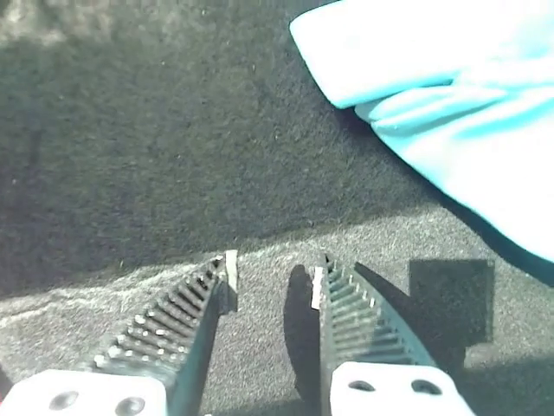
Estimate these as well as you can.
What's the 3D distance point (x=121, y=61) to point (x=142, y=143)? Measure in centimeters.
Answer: I get 3.2 centimeters.
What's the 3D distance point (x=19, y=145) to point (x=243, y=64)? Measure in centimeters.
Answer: I get 9.7 centimeters.
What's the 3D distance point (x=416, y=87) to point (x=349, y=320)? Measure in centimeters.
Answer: I get 9.2 centimeters.
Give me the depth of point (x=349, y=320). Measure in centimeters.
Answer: I'd say 9.7 centimeters.
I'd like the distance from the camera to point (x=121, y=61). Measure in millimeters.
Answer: Somewhere near 152 millimeters.
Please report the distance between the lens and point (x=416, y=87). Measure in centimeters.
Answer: About 14.5 centimeters from the camera.
